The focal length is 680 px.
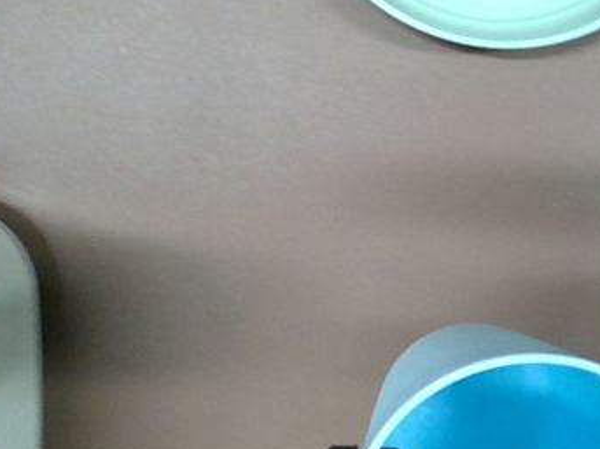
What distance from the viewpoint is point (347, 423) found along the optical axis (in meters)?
0.361

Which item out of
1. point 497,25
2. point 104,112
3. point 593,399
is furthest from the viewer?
point 104,112

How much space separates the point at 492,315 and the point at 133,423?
201 millimetres

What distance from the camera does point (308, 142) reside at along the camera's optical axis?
342 mm

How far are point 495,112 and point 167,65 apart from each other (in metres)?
0.162

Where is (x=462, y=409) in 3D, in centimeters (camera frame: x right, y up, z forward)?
(5.4, -6.1, 21.7)

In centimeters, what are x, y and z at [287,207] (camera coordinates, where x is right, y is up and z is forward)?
(-0.5, 0.9, 34.8)

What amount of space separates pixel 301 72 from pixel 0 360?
0.629ft

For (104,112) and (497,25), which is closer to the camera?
(497,25)

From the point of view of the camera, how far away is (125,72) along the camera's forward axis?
1.148ft

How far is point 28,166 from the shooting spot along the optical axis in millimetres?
364

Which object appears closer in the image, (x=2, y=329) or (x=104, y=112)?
(x=2, y=329)

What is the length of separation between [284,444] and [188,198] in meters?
0.141

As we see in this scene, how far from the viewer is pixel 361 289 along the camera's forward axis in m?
0.349

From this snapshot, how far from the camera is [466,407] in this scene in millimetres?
217

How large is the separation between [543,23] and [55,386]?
0.311m

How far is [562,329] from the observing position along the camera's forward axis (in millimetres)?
336

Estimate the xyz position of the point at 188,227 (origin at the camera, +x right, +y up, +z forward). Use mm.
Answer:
(-55, -2, 357)

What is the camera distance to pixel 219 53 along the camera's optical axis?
13.46 inches

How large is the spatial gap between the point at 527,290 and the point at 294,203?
0.127 meters

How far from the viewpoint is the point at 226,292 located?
359mm

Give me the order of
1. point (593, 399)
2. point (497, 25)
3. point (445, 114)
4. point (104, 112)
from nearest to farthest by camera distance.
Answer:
point (593, 399), point (497, 25), point (445, 114), point (104, 112)
